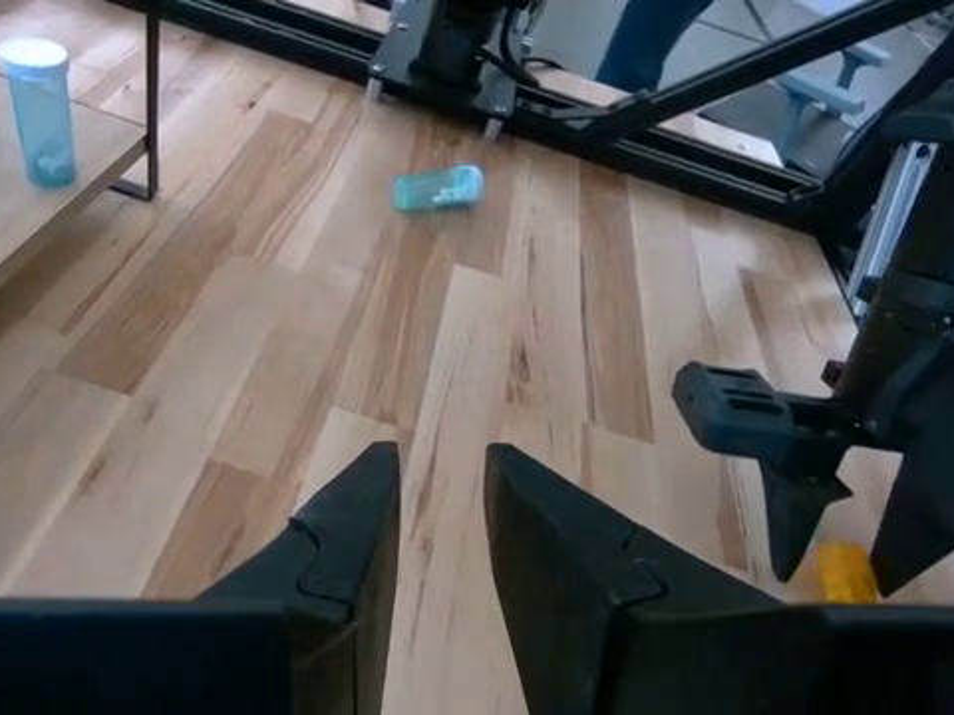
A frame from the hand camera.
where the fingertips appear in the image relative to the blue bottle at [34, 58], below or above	Below
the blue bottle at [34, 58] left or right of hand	Left
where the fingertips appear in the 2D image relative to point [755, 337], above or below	Below
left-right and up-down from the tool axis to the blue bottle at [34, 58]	Left: 16.3 cm, then up: 8.4 cm
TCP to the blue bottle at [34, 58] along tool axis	20.1 cm
